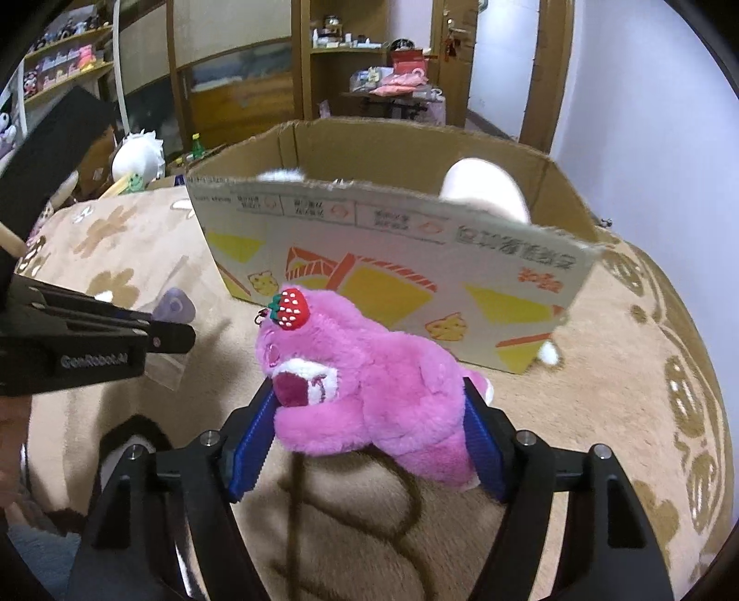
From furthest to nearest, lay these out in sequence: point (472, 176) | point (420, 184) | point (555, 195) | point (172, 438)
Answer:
1. point (420, 184)
2. point (555, 195)
3. point (172, 438)
4. point (472, 176)

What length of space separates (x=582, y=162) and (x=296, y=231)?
190.0 centimetres

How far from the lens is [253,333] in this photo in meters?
0.20

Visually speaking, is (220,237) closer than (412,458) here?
No

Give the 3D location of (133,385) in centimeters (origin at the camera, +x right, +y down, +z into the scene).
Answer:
(-18.2, 6.1, 15.9)

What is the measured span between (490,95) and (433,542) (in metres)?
2.75

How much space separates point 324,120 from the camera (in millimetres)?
219

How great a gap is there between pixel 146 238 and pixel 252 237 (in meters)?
0.28

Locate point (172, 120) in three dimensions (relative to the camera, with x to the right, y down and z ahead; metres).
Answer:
(-1.139, -1.082, 1.095)

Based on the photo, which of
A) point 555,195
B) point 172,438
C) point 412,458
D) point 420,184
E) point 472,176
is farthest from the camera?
point 420,184

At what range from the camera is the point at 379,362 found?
0.10 m

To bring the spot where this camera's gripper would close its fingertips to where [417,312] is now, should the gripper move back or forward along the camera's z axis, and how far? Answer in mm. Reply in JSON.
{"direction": "forward", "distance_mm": 30}

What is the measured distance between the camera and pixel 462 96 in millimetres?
1337

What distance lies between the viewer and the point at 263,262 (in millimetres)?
174

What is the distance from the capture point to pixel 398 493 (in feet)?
0.41

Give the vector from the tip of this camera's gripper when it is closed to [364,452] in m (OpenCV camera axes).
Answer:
(-0.004, 0.043, 0.013)

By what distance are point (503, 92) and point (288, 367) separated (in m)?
2.52

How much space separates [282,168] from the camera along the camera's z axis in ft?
0.79

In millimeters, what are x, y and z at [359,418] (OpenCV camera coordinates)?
(-3, 39, 95)

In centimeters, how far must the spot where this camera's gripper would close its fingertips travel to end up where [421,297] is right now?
5.4

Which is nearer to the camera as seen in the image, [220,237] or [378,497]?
[378,497]

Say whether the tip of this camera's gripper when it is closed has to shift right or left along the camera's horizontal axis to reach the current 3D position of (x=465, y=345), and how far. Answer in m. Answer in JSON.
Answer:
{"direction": "right", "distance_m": 0.058}

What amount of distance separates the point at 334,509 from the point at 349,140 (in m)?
0.28

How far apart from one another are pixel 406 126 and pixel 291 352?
0.21 meters

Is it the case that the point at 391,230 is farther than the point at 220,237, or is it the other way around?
the point at 220,237

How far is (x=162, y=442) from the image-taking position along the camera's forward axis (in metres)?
0.14

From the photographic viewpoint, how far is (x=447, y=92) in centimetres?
132.4
